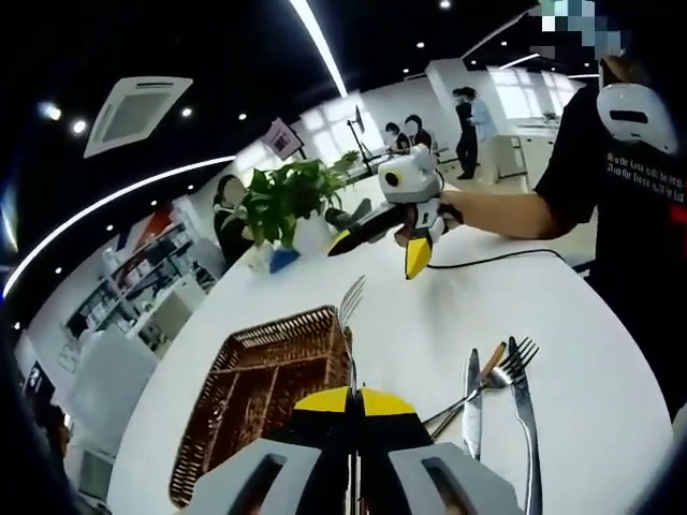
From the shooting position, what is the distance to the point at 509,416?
14.9 cm

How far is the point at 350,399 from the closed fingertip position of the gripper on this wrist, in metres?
0.03

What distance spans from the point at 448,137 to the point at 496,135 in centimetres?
186.0

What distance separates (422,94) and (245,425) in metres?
5.30

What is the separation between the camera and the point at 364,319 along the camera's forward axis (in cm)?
36.3

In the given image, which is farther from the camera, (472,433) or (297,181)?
(297,181)

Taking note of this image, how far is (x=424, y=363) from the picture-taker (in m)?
0.25

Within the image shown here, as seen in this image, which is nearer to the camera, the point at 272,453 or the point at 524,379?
the point at 272,453

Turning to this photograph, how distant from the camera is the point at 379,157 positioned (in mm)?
2892

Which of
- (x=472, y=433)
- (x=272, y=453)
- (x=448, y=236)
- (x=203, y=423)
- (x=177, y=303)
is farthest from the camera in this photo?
(x=177, y=303)

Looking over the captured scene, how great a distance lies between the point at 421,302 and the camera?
341 millimetres

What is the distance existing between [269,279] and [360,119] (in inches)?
98.50

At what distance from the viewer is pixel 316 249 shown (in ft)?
2.35

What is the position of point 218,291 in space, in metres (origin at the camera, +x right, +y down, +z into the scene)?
(-0.623, 0.056, 0.890)

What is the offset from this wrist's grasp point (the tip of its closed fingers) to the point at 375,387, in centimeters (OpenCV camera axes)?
(2.6, 8.1, 12.6)

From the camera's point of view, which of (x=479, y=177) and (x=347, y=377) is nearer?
(x=347, y=377)

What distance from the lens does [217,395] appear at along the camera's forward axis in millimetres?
303

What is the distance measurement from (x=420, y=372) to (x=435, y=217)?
7.32 inches

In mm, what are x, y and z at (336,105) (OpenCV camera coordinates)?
(-412, -3668, 3749)

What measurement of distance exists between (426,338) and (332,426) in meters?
0.23

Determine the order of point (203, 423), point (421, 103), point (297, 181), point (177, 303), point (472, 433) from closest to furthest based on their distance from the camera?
point (472, 433) → point (203, 423) → point (297, 181) → point (177, 303) → point (421, 103)

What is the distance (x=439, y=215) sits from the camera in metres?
0.26

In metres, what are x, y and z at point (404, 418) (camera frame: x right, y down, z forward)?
(0.019, 0.055, 0.075)

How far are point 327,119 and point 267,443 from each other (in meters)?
5.19

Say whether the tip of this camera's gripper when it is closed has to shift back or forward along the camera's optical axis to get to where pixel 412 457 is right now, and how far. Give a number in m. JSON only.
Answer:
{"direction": "back", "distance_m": 0.073}

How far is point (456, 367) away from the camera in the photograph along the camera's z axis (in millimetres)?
226

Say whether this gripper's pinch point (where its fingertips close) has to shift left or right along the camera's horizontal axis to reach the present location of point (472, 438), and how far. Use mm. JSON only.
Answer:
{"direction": "right", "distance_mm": 110}
